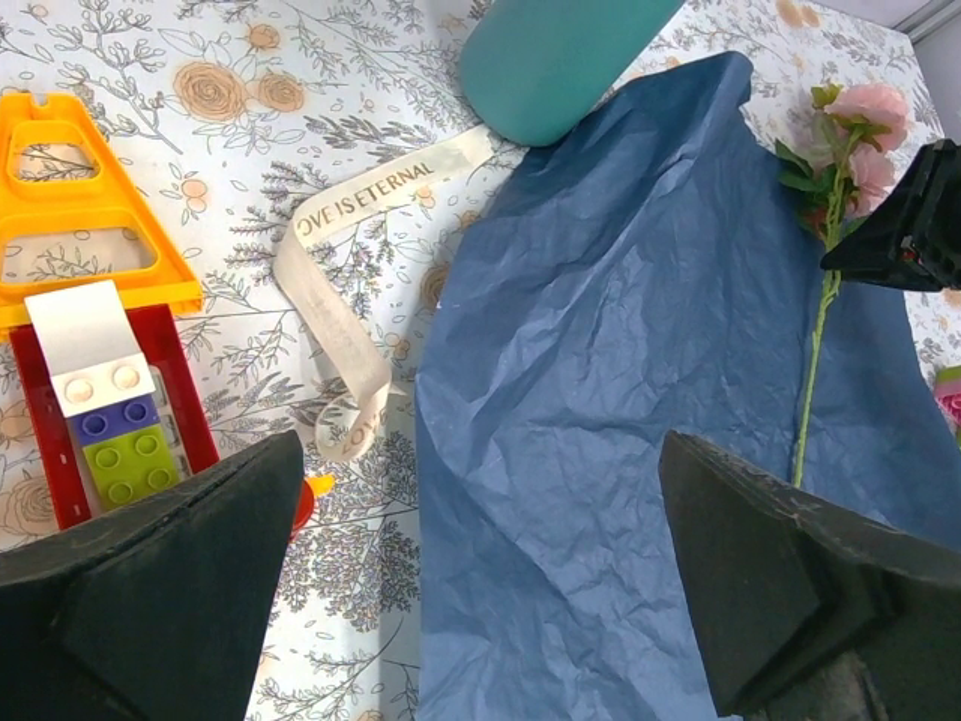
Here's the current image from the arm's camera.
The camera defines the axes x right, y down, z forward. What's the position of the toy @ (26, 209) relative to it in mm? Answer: (-214, -73, 294)
